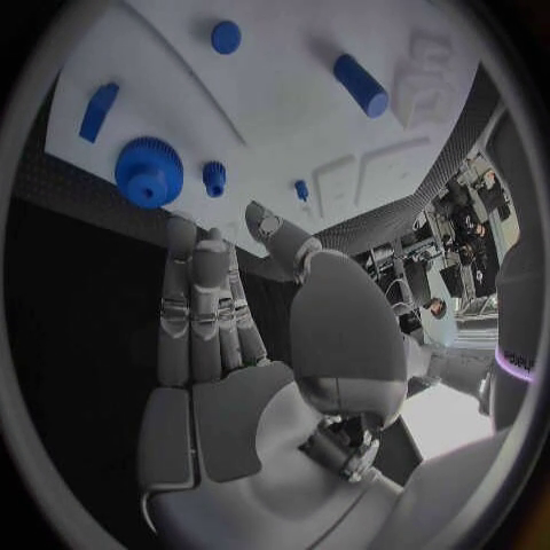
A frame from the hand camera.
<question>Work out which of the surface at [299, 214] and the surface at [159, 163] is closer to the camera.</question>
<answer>the surface at [159, 163]</answer>
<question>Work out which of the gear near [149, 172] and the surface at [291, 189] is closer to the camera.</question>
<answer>the gear near [149, 172]</answer>
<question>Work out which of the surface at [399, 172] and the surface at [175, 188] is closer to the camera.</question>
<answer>the surface at [175, 188]</answer>
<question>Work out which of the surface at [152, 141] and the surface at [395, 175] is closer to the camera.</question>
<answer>the surface at [152, 141]</answer>
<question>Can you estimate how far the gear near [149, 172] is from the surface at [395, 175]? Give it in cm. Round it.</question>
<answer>approximately 30 centimeters</answer>
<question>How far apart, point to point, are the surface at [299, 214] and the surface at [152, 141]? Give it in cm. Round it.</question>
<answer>approximately 21 centimeters</answer>
